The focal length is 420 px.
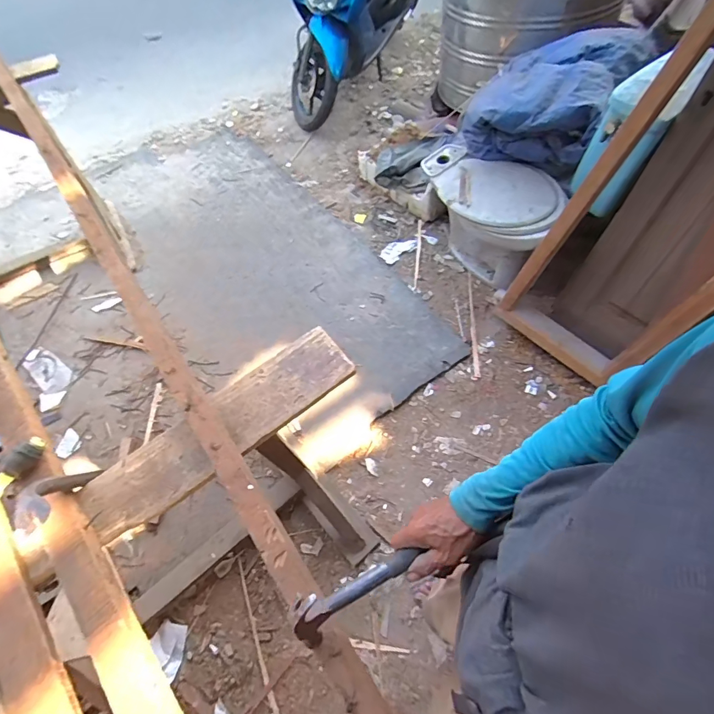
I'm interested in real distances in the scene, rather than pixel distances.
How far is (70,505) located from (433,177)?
1634 millimetres

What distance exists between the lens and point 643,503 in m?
0.254

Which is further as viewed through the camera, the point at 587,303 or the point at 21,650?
the point at 587,303

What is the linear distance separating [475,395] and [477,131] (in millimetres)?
971

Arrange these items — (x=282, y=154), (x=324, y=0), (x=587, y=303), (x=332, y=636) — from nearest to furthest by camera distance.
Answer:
(x=332, y=636) < (x=587, y=303) < (x=324, y=0) < (x=282, y=154)

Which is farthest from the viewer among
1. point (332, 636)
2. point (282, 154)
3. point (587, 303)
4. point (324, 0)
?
point (282, 154)

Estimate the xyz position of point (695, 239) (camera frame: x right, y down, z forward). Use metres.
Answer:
(1.078, -0.375, 1.336)

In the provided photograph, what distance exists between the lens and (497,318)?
1.716 metres

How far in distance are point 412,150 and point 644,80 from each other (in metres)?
0.888

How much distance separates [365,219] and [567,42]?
1.077 metres

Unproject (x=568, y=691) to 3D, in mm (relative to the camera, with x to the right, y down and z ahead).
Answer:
(142, 225, 282)

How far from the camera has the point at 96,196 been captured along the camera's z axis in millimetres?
2019

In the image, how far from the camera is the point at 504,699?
40.5cm

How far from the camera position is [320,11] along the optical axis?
210.1cm

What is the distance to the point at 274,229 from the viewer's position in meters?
2.078

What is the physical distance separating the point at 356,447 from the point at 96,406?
1.018 meters

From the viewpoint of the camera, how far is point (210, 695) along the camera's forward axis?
1170 millimetres

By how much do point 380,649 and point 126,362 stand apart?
138.7 centimetres

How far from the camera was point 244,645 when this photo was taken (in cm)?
122.8

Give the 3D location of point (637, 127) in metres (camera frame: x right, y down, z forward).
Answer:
(0.755, -0.616, 1.128)

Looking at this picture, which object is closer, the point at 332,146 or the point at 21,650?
the point at 21,650

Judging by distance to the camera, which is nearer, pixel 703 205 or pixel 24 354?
pixel 703 205

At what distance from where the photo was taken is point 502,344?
1.668 meters
